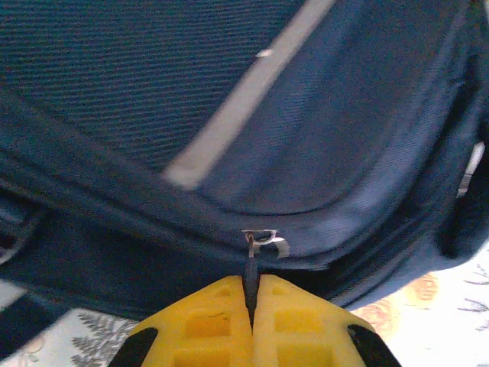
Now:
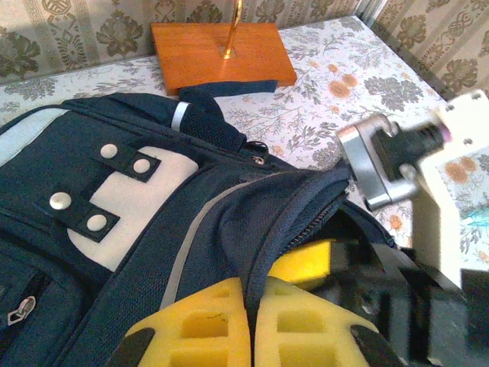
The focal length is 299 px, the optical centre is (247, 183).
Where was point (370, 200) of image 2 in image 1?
moved
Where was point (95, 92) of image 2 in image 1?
out of view
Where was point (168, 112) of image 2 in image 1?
out of view
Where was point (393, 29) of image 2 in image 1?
out of view
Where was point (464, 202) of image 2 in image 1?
out of view
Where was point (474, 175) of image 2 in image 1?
out of view
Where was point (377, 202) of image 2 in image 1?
moved
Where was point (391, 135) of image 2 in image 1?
moved
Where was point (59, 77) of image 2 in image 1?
out of view
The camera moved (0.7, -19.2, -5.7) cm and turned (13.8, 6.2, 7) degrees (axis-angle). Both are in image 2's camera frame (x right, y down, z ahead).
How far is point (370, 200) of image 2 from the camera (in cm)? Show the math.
In image 1: it moved, so can't triangulate
Depth ≈ 12.7 cm
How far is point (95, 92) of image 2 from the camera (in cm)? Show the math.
In image 1: out of view, so can't triangulate
Depth ≈ 40.2 cm
